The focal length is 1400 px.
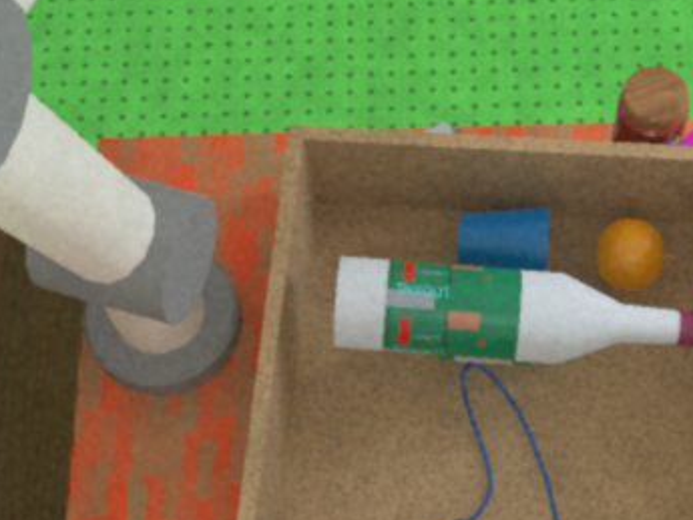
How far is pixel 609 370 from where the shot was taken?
4.048 ft

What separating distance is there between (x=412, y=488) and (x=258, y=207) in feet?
1.031

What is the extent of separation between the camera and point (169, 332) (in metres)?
1.212

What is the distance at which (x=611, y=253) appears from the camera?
1.222 metres

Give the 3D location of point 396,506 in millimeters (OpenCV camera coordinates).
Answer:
(43, 212, 1197)

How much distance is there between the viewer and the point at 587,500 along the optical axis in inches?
46.61

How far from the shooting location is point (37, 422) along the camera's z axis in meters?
1.402

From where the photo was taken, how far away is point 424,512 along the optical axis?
1192 mm

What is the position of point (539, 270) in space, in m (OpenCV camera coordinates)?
(0.169, 0.009, 1.220)

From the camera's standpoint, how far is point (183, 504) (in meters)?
1.217

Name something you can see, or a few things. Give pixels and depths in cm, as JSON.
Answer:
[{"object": "cup", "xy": [505, 239], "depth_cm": 122.3}]

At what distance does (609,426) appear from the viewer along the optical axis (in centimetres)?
121.1
